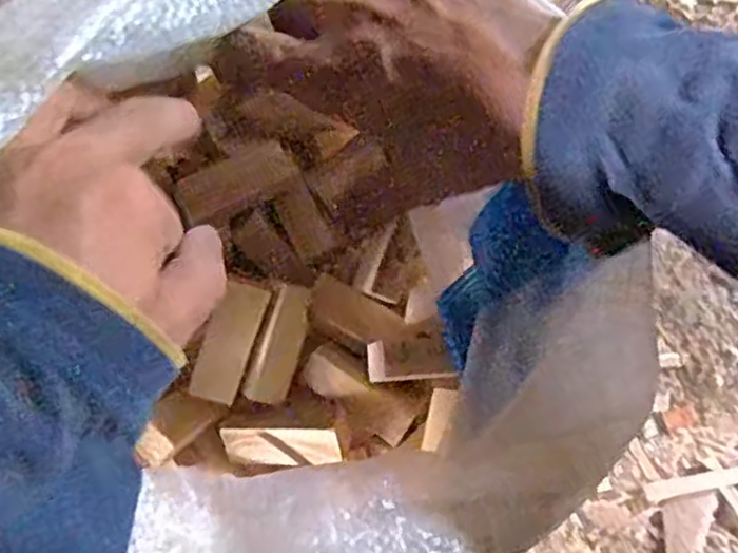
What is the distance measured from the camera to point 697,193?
9.34 inches

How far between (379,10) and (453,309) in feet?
0.40

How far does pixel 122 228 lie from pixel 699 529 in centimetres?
42.7

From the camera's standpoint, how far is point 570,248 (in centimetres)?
29.5

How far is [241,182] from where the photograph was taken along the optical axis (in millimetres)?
354

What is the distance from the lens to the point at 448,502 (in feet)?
0.87

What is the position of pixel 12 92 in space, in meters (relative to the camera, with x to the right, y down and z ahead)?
(-0.105, -0.054, 0.228)

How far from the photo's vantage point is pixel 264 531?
0.26m

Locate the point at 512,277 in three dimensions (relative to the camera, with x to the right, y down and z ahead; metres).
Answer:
(0.057, 0.000, 0.307)

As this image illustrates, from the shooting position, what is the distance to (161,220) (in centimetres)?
24.3

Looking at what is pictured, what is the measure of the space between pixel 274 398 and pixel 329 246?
0.245 feet

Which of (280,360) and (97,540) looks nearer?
(97,540)

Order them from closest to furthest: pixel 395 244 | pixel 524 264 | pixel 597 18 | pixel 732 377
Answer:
pixel 597 18
pixel 524 264
pixel 395 244
pixel 732 377

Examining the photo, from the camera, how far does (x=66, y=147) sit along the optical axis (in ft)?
0.74

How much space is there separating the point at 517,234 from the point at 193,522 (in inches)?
6.36

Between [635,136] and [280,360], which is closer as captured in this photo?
[635,136]

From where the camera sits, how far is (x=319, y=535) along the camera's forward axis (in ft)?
0.83

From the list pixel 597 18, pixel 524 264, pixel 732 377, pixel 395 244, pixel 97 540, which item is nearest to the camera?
pixel 97 540

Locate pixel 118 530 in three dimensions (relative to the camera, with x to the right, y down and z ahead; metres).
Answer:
(-0.077, 0.078, 0.236)

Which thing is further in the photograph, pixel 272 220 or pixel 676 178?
pixel 272 220

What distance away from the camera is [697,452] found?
0.50 meters

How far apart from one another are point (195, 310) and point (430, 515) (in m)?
0.10

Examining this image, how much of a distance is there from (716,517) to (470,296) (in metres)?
0.29
